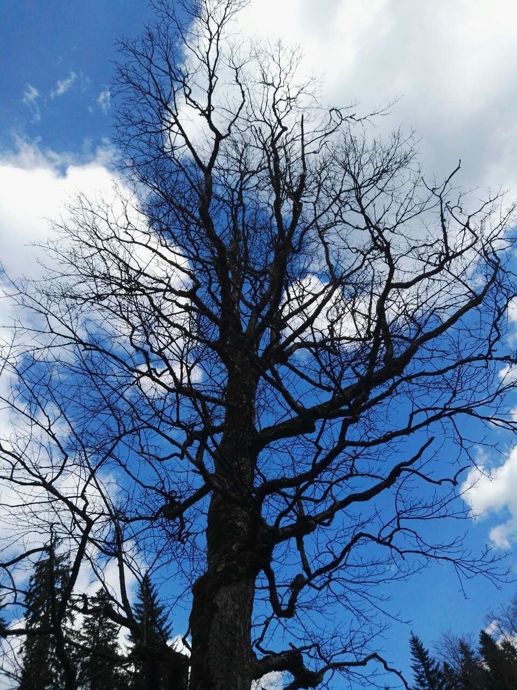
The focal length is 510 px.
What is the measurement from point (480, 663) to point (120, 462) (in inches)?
1333

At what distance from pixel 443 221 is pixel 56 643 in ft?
14.1

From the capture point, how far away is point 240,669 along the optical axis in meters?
3.11

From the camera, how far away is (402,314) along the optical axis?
346 centimetres

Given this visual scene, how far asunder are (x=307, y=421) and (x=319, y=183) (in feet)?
8.52

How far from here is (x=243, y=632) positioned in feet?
10.8

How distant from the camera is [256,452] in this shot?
372cm

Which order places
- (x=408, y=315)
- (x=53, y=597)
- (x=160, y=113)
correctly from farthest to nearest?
(x=160, y=113) > (x=408, y=315) > (x=53, y=597)

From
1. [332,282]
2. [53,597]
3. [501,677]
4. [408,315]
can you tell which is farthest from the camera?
[501,677]

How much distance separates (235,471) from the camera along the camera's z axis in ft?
12.2

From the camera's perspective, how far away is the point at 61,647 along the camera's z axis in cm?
290

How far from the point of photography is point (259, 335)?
13.7 feet

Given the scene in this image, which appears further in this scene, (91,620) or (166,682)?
(91,620)

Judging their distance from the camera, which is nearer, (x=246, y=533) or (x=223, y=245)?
(x=246, y=533)

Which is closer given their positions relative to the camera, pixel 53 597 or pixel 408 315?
pixel 53 597

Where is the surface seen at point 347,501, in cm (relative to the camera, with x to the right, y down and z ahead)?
(64, 113, 366)

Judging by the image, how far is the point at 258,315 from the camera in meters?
3.69

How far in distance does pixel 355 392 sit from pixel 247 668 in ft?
6.40

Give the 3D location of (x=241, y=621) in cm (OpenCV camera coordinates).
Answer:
(-11, 182, 333)

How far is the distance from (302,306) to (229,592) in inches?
78.7

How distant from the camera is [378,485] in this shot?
144 inches

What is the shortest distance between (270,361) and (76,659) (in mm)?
2712

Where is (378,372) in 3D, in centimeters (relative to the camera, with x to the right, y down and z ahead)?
(98, 22, 411)
